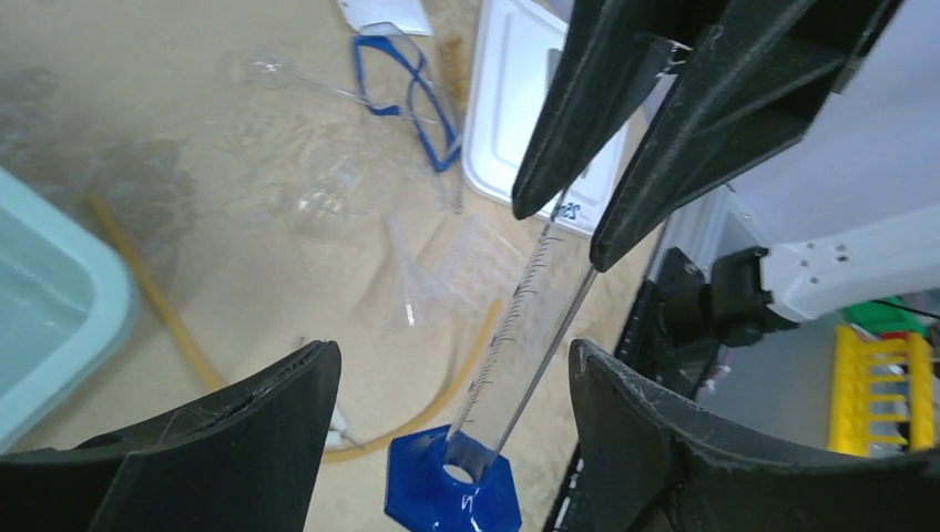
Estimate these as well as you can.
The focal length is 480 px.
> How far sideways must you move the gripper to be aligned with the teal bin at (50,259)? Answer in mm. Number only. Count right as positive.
-179
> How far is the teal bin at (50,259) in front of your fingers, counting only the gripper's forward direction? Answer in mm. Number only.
61
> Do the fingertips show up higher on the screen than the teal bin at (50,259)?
no
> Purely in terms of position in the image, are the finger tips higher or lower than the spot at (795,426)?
higher
